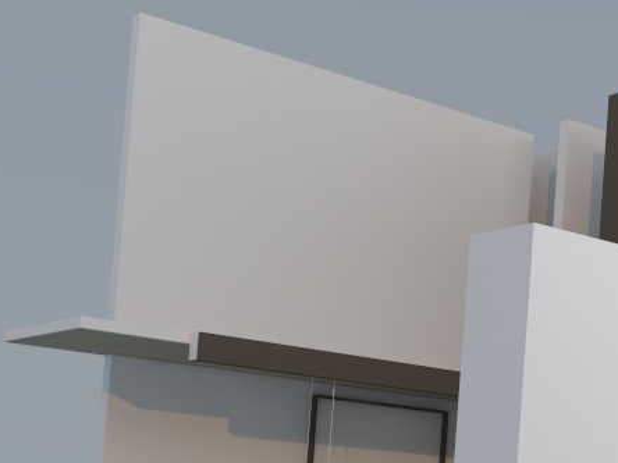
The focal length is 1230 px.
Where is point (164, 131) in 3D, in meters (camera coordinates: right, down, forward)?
(-1.52, -1.04, 13.58)

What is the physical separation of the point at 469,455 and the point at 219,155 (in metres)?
8.25

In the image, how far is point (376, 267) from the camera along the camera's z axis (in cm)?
1482

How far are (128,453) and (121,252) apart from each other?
210 cm

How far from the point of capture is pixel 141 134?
1343 cm

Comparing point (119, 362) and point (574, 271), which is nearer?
point (574, 271)

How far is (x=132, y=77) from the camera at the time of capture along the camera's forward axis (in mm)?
13527

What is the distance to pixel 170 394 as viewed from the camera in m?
13.2

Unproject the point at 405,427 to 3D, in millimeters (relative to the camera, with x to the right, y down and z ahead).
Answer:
(1162, 2346, 14707)

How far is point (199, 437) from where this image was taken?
1326cm

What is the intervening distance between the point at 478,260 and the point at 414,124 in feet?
30.2

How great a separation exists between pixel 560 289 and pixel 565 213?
9.64m

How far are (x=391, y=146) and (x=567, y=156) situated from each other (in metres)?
2.26

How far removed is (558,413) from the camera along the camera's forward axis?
5940 mm

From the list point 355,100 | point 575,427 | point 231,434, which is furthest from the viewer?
point 355,100

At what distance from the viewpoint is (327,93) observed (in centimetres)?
1477

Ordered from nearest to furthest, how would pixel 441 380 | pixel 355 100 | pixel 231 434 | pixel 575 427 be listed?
pixel 575 427, pixel 441 380, pixel 231 434, pixel 355 100

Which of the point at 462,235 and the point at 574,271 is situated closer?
the point at 574,271

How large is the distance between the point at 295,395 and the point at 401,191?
292 centimetres

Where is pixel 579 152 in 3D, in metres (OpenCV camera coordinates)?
(3.41, -1.00, 15.71)

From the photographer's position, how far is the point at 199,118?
1383 cm

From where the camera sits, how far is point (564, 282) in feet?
19.9

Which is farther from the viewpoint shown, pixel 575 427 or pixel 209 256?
pixel 209 256
